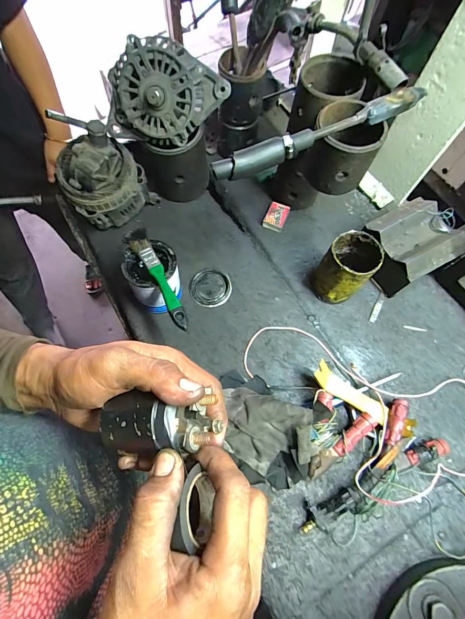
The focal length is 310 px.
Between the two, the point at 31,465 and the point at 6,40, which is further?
the point at 6,40

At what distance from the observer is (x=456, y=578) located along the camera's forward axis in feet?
1.307

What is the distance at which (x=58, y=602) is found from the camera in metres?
0.221

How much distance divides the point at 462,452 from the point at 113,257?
0.676 meters

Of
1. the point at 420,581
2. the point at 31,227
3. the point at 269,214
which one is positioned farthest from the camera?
the point at 31,227

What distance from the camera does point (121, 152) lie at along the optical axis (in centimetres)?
53.1

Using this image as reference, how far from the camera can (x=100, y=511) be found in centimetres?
27.9

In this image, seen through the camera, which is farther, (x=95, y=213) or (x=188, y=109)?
(x=95, y=213)

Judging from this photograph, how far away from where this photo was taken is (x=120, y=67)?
1.456ft

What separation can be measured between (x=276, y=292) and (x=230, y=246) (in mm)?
133

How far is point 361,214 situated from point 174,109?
1.285 ft

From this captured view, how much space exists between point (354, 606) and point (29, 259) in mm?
1198

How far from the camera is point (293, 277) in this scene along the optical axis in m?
0.581

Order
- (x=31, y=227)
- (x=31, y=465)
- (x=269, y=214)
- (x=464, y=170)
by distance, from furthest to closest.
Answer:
1. (x=31, y=227)
2. (x=464, y=170)
3. (x=269, y=214)
4. (x=31, y=465)

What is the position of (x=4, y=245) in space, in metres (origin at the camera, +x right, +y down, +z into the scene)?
(-0.730, -0.205, 0.977)

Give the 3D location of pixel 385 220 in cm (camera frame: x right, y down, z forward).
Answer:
(25.3, -14.8, 52.6)

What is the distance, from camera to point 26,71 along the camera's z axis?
26.55 inches

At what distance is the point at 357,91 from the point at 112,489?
1.852 feet

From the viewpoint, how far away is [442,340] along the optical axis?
1.784ft

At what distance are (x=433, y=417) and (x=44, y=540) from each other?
53.1cm

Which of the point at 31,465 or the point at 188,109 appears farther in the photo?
the point at 188,109

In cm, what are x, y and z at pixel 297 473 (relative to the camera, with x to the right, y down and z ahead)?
(9.6, 24.1, 46.0)

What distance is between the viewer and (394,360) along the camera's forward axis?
527 millimetres
